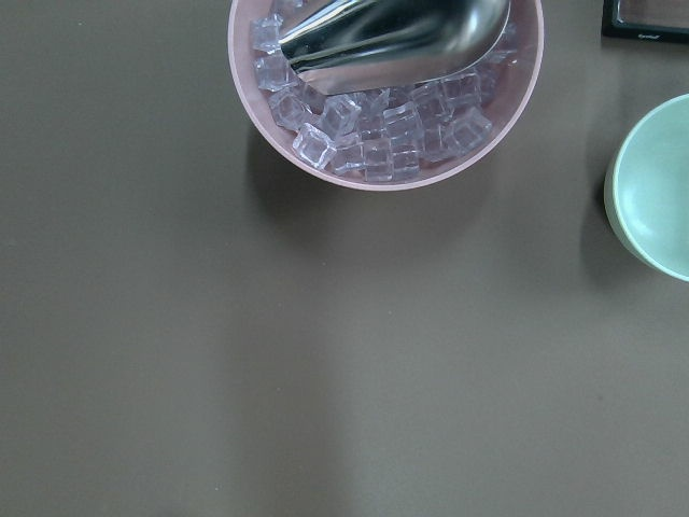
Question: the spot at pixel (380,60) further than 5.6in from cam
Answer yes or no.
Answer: yes

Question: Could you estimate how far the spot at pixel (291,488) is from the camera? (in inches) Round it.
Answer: Maybe 16in.

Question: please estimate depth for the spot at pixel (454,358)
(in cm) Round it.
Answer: About 40cm from the camera.

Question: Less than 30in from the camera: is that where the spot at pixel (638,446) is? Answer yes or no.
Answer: yes

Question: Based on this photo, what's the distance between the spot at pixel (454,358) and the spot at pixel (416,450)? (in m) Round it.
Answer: It comes to 0.08m.

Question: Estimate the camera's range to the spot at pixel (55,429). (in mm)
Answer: I'd say 411mm.

